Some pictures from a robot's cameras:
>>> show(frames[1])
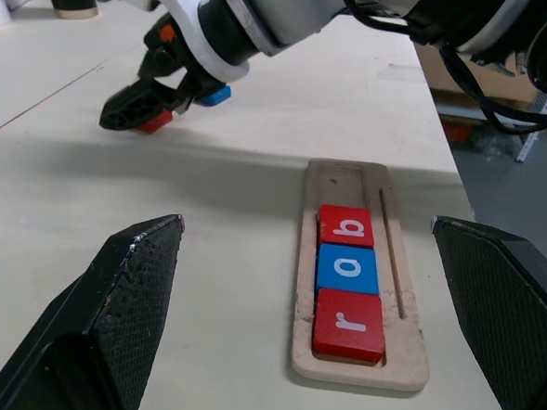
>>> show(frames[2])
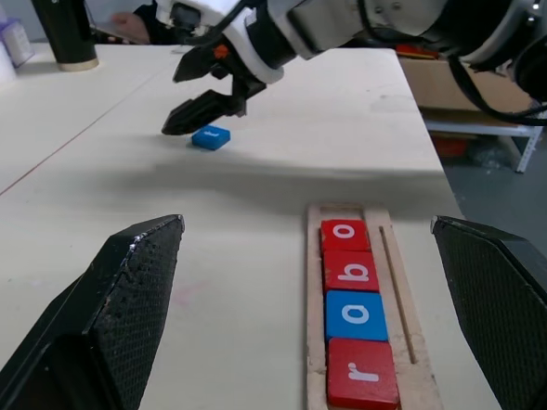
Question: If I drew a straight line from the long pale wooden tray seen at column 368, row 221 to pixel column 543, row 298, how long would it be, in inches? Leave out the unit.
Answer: 8.4

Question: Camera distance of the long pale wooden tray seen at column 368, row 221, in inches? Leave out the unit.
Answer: 10.8

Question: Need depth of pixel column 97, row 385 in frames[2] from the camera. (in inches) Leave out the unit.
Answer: 2.5

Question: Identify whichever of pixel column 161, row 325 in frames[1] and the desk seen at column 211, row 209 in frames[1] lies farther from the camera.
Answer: desk seen at column 211, row 209 in frames[1]

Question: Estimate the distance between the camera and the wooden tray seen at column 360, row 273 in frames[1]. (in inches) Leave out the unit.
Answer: 7.6

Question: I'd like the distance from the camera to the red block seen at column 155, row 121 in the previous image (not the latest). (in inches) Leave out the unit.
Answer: 12.3

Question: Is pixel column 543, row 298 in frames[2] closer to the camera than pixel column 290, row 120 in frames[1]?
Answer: yes

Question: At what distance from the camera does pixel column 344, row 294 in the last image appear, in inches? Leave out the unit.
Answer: 8.3

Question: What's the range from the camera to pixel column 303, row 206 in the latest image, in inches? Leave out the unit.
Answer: 11.7

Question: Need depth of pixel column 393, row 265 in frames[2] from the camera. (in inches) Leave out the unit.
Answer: 9.3

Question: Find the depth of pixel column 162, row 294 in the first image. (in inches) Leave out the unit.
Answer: 3.4

